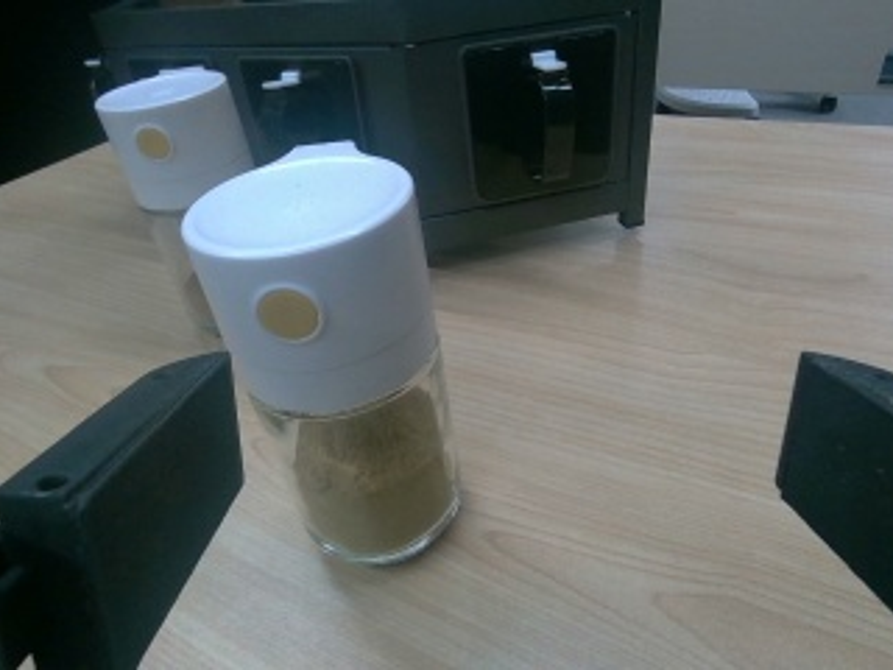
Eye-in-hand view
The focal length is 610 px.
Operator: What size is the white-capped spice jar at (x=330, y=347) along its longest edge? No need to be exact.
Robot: 13 centimeters.
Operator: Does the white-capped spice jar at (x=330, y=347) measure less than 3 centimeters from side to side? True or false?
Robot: False.
